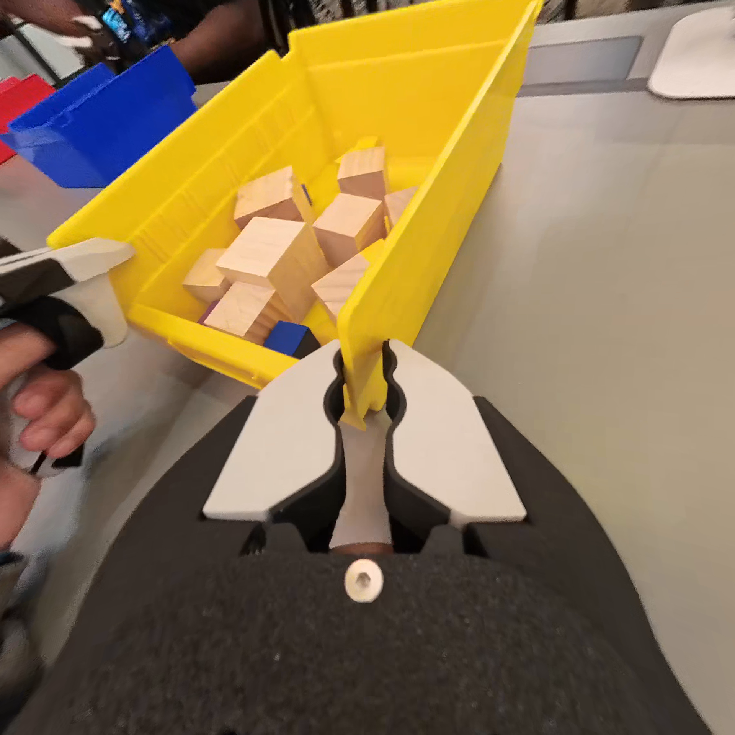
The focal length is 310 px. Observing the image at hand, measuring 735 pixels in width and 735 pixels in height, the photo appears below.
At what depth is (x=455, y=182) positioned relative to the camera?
0.160 meters

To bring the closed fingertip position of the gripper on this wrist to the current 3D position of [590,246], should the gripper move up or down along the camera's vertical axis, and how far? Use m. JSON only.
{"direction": "up", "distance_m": 0.073}

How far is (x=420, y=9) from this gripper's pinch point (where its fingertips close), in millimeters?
269

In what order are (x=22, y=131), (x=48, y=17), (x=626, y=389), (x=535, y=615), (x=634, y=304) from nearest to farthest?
(x=535, y=615) → (x=626, y=389) → (x=634, y=304) → (x=22, y=131) → (x=48, y=17)

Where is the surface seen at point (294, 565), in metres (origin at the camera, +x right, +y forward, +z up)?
(-0.012, 0.051, -0.033)

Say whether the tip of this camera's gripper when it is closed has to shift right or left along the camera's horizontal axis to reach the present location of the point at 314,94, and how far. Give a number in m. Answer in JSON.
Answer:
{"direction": "left", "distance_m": 0.051}

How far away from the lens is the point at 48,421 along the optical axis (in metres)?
0.179

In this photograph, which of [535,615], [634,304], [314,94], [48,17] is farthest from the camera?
[48,17]

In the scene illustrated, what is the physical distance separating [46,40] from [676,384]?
14.276 feet

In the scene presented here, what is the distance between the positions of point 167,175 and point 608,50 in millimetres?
460

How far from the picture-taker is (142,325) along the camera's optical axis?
0.206 meters

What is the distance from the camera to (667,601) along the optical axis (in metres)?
0.120

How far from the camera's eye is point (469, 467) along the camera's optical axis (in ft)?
0.239

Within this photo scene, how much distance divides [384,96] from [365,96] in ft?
0.066

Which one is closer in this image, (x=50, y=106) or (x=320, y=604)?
(x=320, y=604)

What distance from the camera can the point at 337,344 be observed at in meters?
0.119

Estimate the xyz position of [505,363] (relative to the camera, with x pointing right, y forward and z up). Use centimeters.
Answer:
(8.3, 18.4, 0.2)

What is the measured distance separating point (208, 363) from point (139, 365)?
11.4 cm

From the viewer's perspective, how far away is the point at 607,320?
182mm

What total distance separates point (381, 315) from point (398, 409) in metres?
0.051

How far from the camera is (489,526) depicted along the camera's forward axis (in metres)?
0.061

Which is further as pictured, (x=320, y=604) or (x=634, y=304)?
(x=634, y=304)

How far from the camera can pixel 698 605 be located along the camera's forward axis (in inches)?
4.61

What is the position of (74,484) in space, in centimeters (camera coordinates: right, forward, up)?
(-20.7, 21.8, -8.3)

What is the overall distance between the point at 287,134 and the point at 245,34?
2.661 ft

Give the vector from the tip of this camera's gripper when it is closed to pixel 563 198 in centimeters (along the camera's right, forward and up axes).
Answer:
(15.2, 9.5, 12.1)

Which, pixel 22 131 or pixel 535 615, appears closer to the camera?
pixel 535 615
